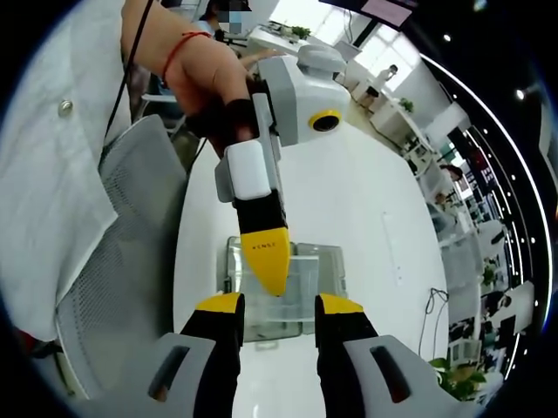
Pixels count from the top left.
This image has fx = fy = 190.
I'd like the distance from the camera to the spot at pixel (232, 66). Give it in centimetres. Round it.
10
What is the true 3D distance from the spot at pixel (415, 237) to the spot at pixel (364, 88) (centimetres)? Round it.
433
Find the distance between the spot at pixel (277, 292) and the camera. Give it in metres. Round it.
0.12
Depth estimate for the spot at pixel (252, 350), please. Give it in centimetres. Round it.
24
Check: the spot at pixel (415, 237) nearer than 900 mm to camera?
yes
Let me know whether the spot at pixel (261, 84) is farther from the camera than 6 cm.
yes
